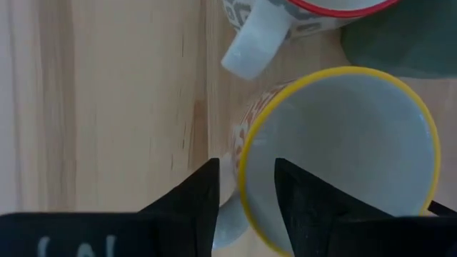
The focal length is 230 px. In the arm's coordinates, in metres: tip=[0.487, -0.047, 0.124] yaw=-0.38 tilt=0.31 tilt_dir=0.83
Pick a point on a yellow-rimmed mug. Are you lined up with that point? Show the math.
Yellow-rimmed mug: at (335, 149)
Spot straight below the gripper: (251, 170)
Gap right in the picture ≈ 0.058 m
Gap up in the picture ≈ 0.005 m
Picture right, in the arm's axes = (cos(yaw), sin(yaw)) = (cos(-0.38), sin(-0.38)) = (0.929, -0.371)
Picture up, in the arm's axes = (-sin(yaw), cos(yaw)) = (0.371, 0.929)
Move = gap right * picture right + gap up * picture up = 0.058 * (0.929, -0.371) + 0.005 * (0.371, 0.929) = (0.056, -0.017) m
Target = tip + move = (0.487, -0.047) + (0.056, -0.017) = (0.543, -0.064) m
Distance to move = sqrt(0.056^2 + (-0.017)^2) = 0.059 m
Lined up (within 0.02 m)? 0.059 >= 0.02, so no
